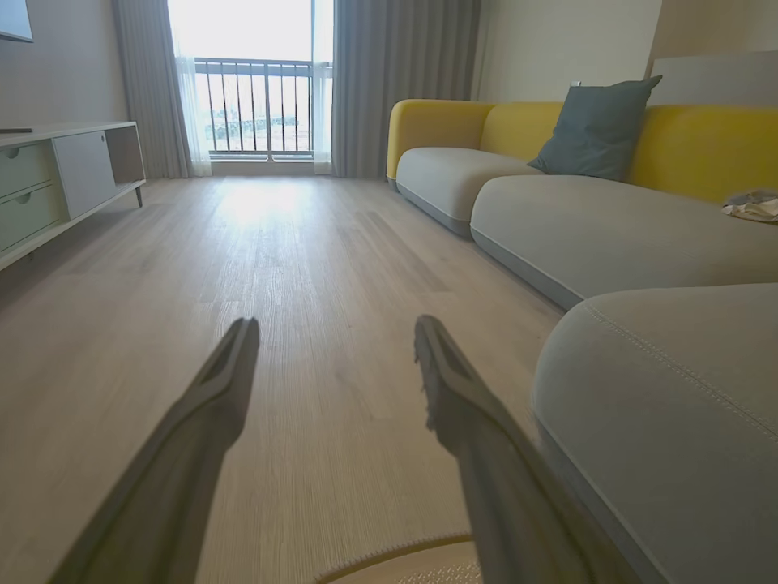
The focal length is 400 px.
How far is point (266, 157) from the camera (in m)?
3.477
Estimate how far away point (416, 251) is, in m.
1.780
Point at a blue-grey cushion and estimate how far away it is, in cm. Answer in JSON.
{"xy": [590, 147], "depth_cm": 162.0}
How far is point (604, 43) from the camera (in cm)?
204.1
